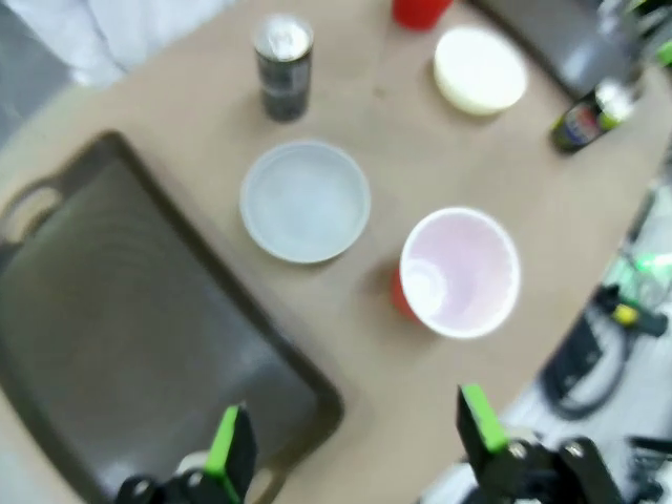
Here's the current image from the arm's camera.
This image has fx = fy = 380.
Query: Depth reading at the spot at (x=149, y=269)? A rough figure will do.
Result: Maybe 326 millimeters.
Query: Depth reading at the spot at (x=484, y=260)? A rough figure will do.
Result: Maybe 276 millimeters.
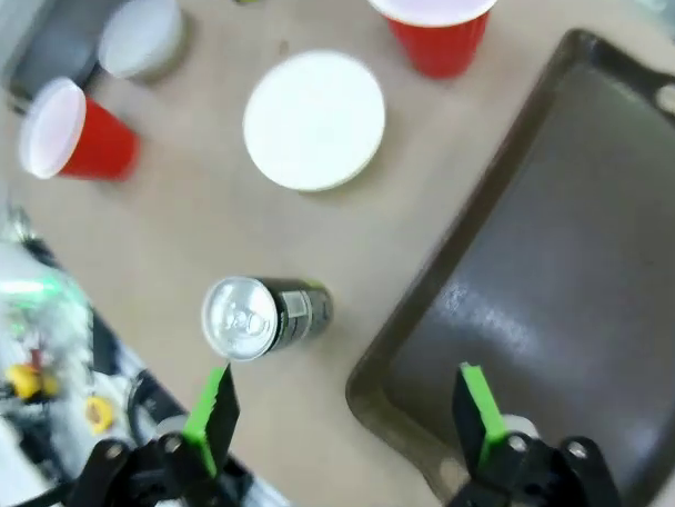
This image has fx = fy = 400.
Query: Depth reading at the can @ (x=262, y=315)? A rough figure will do.
Result: Maybe 232 millimeters.
Query: Depth reading at the spot at (x=558, y=165)? A rough figure will do.
Result: Maybe 292 millimeters.
